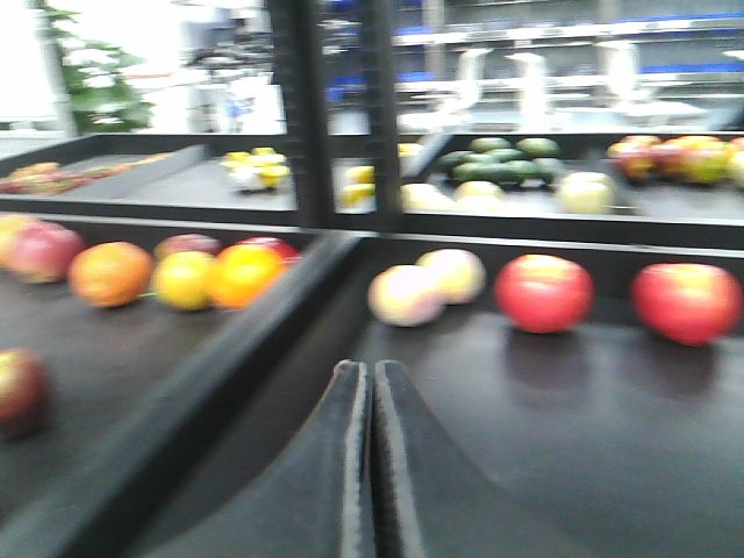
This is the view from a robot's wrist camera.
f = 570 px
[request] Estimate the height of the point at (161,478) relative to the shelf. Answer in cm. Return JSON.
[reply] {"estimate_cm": 4.4}
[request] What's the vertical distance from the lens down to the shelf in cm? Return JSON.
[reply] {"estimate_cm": 35.5}
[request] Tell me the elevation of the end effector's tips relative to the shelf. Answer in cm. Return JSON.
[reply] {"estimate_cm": 28.1}
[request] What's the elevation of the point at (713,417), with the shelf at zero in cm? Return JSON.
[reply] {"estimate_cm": 0.0}
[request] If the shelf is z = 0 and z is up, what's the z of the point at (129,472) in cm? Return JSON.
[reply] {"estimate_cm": 6.8}
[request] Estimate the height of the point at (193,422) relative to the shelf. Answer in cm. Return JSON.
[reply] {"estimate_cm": 5.8}
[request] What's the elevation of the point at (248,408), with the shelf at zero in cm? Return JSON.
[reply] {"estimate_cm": 2.2}
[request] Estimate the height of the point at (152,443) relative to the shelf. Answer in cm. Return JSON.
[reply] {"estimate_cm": 6.8}
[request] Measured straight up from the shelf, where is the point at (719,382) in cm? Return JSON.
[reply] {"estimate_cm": 0.0}
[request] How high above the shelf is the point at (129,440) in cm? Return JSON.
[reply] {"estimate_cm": 6.7}
